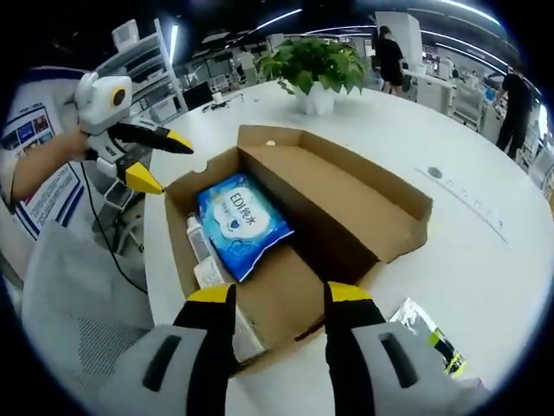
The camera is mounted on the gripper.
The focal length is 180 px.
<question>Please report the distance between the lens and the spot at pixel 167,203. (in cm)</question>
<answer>25.4 cm</answer>
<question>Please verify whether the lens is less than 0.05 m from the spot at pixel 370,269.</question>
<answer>nope</answer>
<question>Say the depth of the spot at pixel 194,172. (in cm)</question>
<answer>28.8 cm</answer>
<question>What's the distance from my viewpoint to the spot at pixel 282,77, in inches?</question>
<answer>19.5 in</answer>
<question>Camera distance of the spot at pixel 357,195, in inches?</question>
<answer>9.1 in</answer>
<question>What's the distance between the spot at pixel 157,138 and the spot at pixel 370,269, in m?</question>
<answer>0.289 m</answer>
